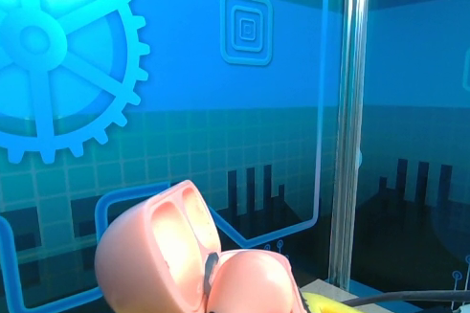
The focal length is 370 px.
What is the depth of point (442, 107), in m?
0.685
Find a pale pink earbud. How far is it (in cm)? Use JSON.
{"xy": [251, 299], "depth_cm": 6.2}
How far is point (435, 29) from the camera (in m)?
0.675
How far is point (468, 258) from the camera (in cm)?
68.9
